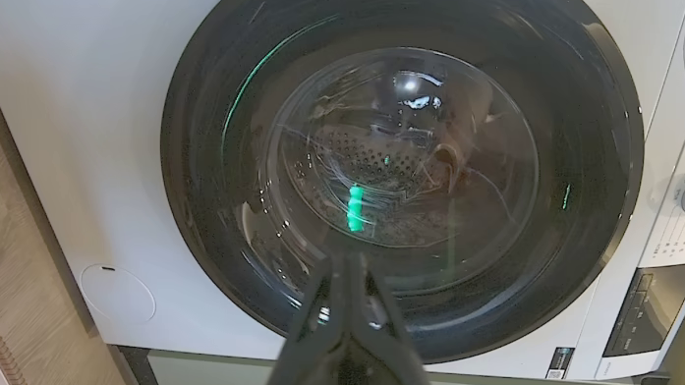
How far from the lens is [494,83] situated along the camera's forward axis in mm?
442

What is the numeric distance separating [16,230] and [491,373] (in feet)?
2.152

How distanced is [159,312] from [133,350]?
0.495ft

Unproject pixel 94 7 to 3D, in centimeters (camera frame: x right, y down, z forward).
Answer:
(-23.9, -17.9, 47.5)

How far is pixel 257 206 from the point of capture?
0.544 meters

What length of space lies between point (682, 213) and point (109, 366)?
866 millimetres

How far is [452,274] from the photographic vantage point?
1.862 ft

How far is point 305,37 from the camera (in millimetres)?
444

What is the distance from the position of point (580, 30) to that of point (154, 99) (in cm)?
40.8

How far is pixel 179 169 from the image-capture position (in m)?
0.510

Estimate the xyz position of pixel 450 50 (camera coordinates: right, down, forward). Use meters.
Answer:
(0.097, -0.128, 0.433)

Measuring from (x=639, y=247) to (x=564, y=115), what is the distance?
0.192 m

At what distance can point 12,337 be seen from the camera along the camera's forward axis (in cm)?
61.4

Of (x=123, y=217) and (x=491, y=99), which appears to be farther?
(x=123, y=217)

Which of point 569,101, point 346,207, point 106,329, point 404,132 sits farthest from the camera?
point 106,329

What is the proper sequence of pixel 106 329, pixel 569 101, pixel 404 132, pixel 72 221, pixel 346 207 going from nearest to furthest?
1. pixel 569 101
2. pixel 404 132
3. pixel 346 207
4. pixel 72 221
5. pixel 106 329

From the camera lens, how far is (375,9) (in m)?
0.417

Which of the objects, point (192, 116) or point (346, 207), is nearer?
point (192, 116)

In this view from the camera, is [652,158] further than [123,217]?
No

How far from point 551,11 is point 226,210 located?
1.221 feet

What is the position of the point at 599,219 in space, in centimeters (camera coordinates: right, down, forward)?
(25.3, 2.7, 46.3)

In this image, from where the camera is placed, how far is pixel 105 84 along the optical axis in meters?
0.514

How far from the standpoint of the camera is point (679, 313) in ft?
1.812
